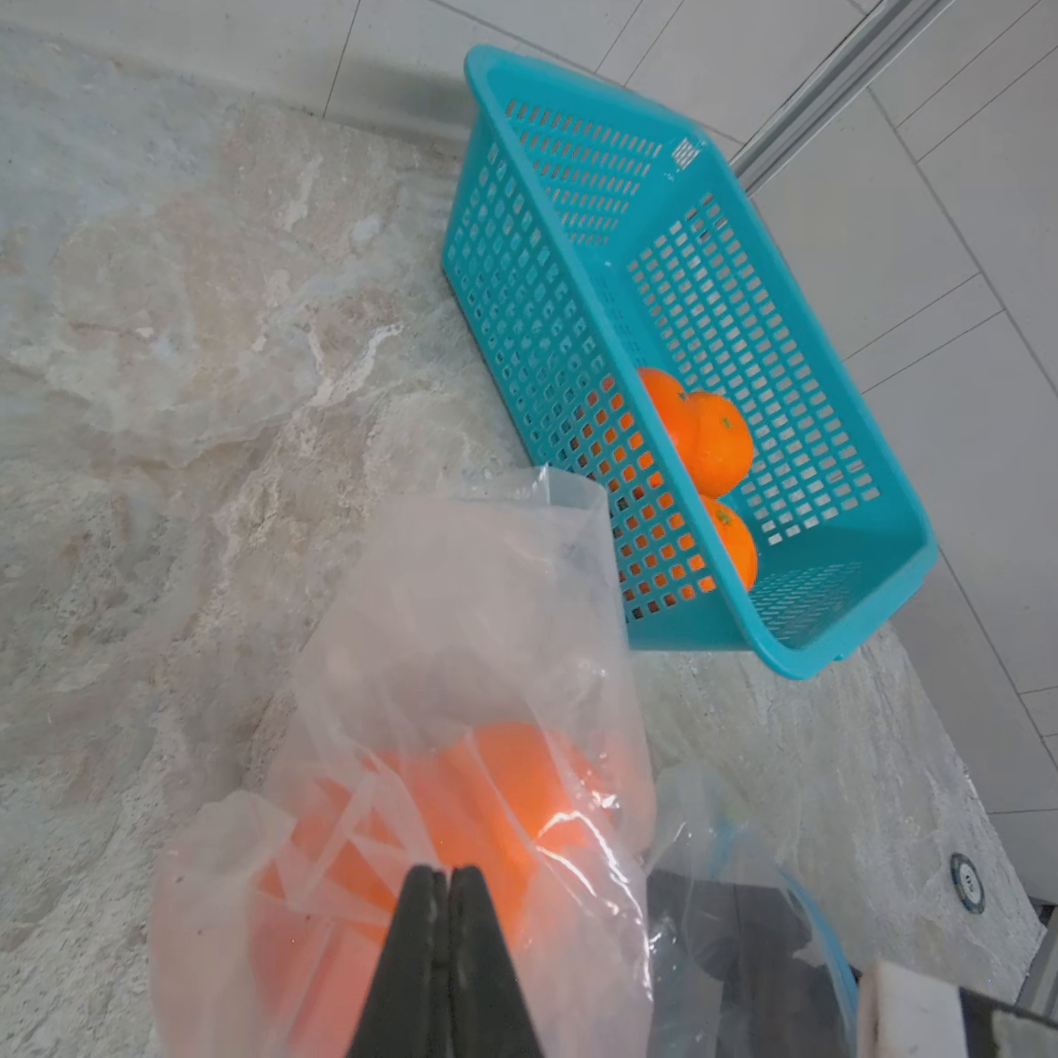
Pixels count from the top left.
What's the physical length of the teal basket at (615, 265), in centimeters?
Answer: I make the teal basket at (615, 265) about 34.9cm.
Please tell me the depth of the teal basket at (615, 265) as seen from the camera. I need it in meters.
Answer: Roughly 0.515m from the viewpoint.
